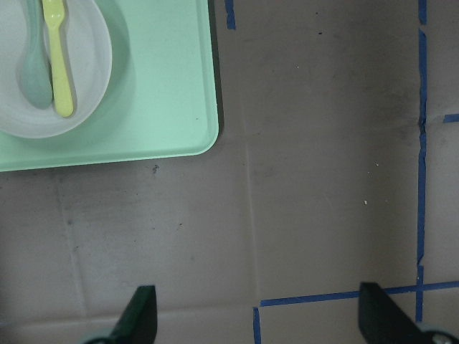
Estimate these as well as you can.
Question: How far is the grey-green spoon in front of your fingers, counting only the gripper's forward direction?
Answer: 10.4 inches.

Question: Need to align with the grey-green spoon: what's my horizontal and vertical correction?
Answer: Left: 10.1 inches, up: 5.6 inches.

